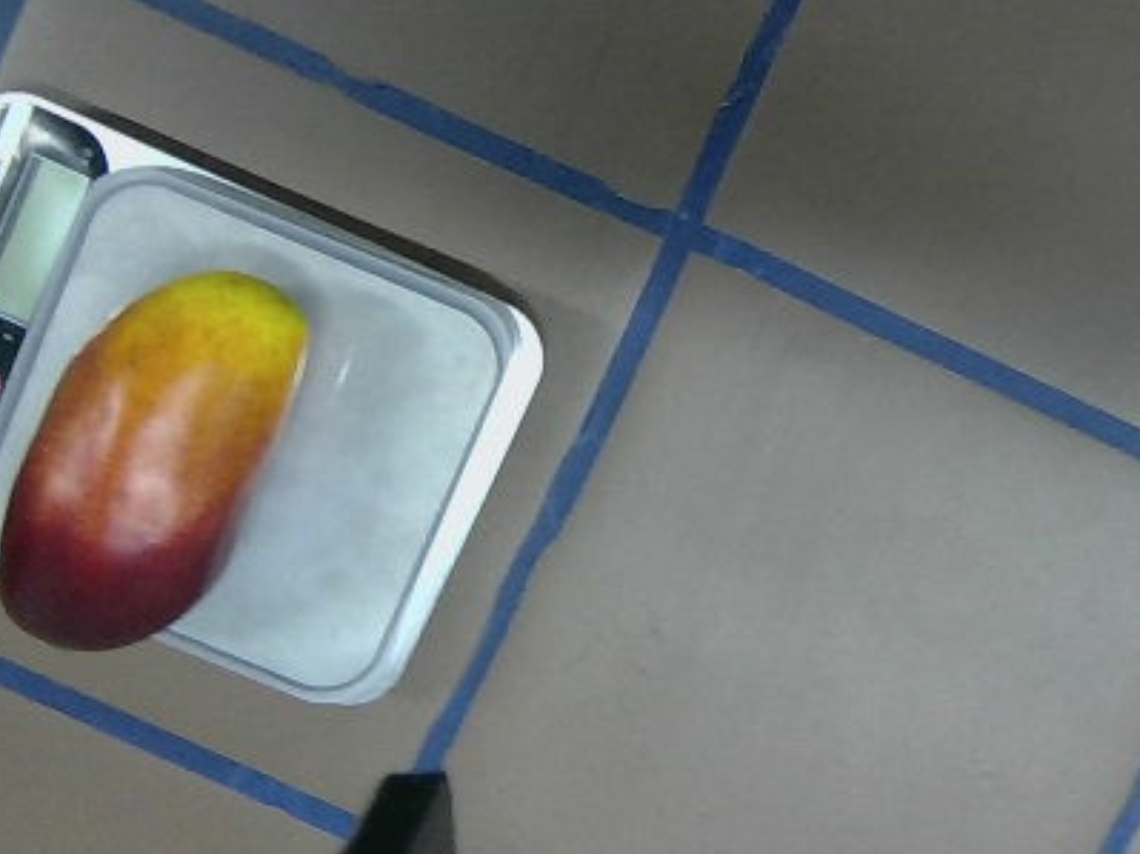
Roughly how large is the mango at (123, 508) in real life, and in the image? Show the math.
Physical size ~ 12.3 cm
Edge pixels: (65, 646), (225, 273)
Apparent size = sqrt((225 - 65)**2 + (646 - 273)**2) = 406 px
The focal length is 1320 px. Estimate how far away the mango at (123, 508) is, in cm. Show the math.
Depth = focal length * physical size / apparent size = 1320 * 12.3 / 406 = 40.0 cm
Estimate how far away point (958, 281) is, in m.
0.467
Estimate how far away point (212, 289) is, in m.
0.419
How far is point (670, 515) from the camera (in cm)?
47.1
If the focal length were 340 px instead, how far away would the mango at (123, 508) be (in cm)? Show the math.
Depth = focal length * physical size / apparent size = 340 * 12.3 / 406 = 10.3 cm
